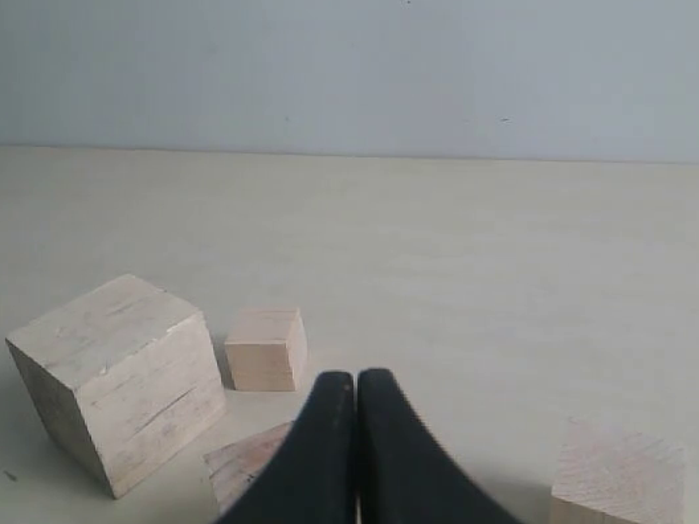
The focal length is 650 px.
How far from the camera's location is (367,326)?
0.466 metres

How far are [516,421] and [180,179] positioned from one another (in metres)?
0.498

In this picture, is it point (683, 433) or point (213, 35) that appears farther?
point (213, 35)

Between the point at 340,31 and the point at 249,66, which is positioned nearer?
the point at 340,31

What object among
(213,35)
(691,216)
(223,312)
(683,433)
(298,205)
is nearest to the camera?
(683,433)

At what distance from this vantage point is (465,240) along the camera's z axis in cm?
55.6

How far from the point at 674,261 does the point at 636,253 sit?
0.089 feet

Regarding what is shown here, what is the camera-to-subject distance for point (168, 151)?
2.710 feet

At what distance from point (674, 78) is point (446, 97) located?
21.2cm

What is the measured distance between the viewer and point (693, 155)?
0.634m

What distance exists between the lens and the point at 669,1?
1.875ft

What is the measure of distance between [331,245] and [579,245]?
20.5 cm

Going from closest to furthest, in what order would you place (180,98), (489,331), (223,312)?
1. (489,331)
2. (223,312)
3. (180,98)

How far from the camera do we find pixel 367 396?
104mm

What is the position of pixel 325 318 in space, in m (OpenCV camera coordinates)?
(-0.018, 0.041, 0.481)

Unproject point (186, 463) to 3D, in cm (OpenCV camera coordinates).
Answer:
(-9.3, 11.4, 37.6)

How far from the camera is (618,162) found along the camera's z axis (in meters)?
0.656

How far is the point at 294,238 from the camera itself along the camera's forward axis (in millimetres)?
591

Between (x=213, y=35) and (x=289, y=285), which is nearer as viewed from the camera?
(x=289, y=285)

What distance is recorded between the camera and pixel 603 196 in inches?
23.59

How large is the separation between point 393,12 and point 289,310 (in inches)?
14.60

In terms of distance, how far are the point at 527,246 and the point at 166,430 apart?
315 millimetres

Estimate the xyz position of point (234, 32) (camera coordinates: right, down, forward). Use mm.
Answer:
(-127, -254, 715)
